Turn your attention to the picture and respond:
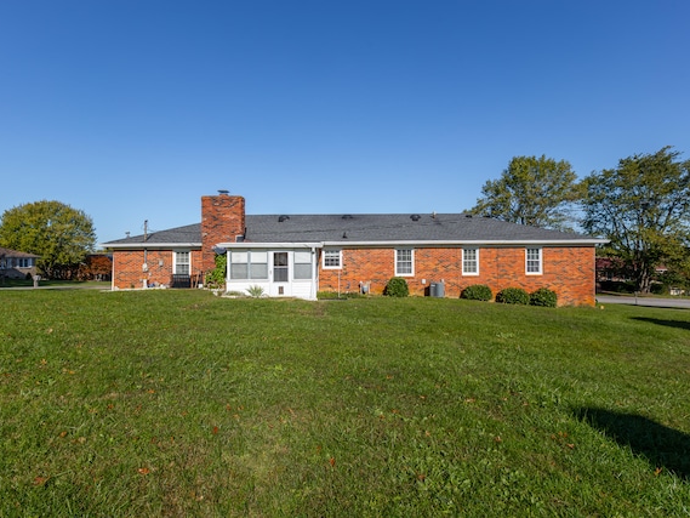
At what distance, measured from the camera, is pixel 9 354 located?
557cm

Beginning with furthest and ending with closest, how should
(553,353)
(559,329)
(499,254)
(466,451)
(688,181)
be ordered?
(688,181) → (499,254) → (559,329) → (553,353) → (466,451)

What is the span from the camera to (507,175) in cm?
4424

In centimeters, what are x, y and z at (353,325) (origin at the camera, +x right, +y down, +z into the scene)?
(22, 179, 992)

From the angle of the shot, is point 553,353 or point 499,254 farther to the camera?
point 499,254

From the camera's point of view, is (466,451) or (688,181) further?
(688,181)

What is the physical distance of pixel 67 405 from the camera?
4180mm

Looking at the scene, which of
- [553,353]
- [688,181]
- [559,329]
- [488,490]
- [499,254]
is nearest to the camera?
[488,490]

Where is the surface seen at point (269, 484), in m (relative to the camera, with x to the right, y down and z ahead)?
(-0.62, 1.85, 3.02)

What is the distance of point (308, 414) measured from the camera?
432 centimetres

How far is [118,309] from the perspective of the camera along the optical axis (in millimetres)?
10081

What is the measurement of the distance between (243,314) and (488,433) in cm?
807

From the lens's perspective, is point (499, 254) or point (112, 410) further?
point (499, 254)

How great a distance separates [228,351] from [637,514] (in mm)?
5838

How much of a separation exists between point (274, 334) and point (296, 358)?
1951 mm

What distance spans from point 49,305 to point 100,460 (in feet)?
30.8

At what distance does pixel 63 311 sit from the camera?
30.8ft

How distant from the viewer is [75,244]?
42813mm

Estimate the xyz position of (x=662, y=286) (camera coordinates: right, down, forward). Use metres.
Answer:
(31.61, 2.80, 37.19)

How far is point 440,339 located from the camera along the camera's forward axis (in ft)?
28.6

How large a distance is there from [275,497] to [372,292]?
17267 mm

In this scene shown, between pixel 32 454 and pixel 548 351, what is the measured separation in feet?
28.0

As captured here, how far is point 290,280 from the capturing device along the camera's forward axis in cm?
1678
